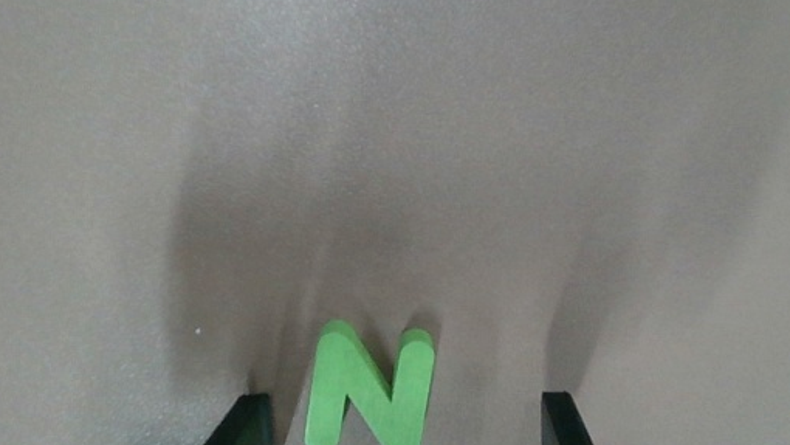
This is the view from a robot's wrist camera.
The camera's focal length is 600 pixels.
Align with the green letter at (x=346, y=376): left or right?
Left

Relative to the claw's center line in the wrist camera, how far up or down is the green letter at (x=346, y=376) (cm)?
Up 1.7 centimeters

